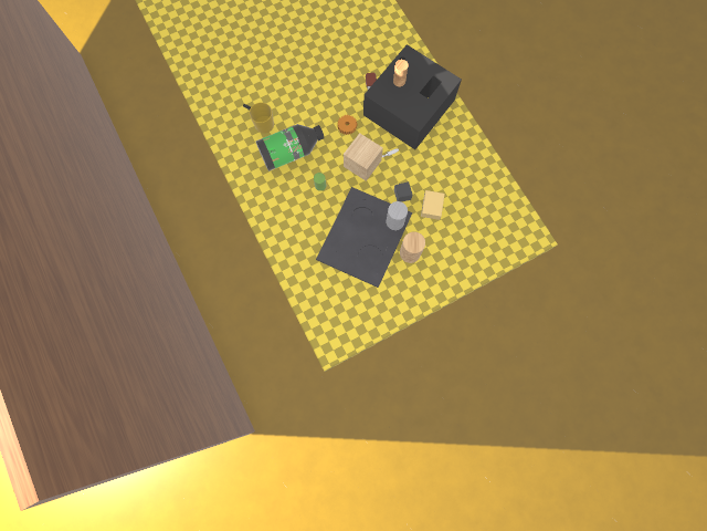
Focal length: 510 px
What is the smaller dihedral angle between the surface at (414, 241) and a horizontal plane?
Approx. 0 deg.
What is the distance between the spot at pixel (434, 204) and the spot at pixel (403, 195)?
Approx. 6.7 centimetres.
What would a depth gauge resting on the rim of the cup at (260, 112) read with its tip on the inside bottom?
Approx. 4.7 centimetres.
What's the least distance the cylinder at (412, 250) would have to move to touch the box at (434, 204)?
Approx. 6.1 centimetres.
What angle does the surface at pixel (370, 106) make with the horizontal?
Approx. 89 deg.
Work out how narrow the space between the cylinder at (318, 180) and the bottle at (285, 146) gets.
Approx. 5.3 centimetres.
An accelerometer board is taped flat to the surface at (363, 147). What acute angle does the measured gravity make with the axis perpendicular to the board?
Approx. 0 deg.
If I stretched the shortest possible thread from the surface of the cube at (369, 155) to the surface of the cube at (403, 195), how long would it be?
Approx. 6.0 centimetres.
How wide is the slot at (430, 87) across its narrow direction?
Approx. 2.3 centimetres.
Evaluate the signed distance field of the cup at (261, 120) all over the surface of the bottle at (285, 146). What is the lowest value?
Approx. 2.9 centimetres.
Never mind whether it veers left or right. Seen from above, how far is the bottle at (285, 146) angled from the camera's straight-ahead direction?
Approx. 65 deg.
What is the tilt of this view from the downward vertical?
Approx. 15 deg.
